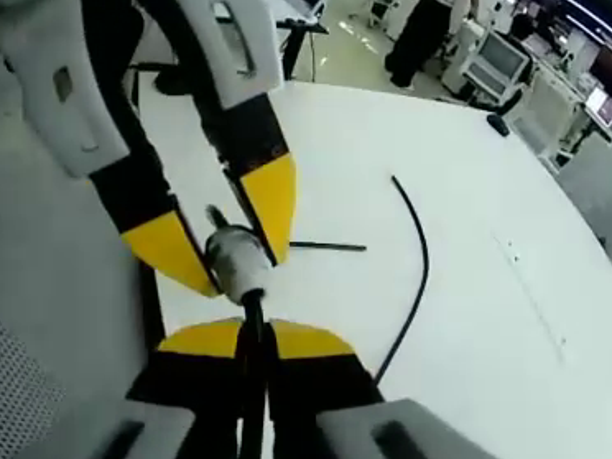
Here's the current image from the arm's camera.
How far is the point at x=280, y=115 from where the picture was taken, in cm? Approximately 57.3 cm.
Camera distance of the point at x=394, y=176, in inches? Its depth is about 22.8 in.
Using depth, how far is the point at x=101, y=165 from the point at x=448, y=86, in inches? Best guess: 142.0 in.
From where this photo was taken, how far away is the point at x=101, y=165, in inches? 3.5 in or so.
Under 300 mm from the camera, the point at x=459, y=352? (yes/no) No
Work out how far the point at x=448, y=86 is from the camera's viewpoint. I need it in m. Its depth is about 3.069 m.
